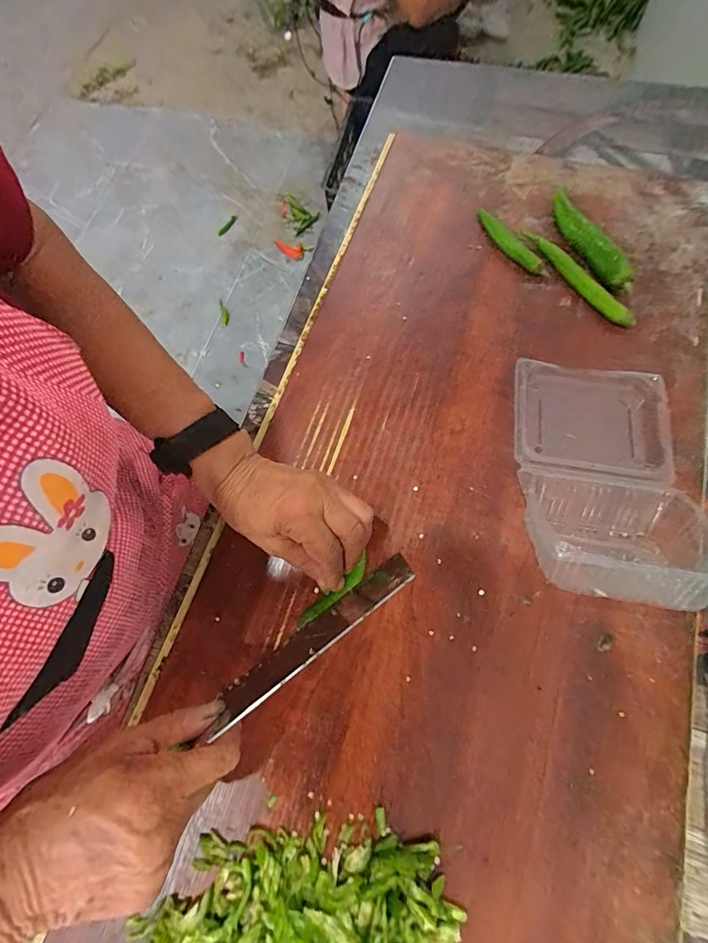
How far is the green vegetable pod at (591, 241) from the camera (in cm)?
43.8
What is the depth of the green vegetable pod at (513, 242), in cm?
45.4
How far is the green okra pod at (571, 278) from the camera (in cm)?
42.9
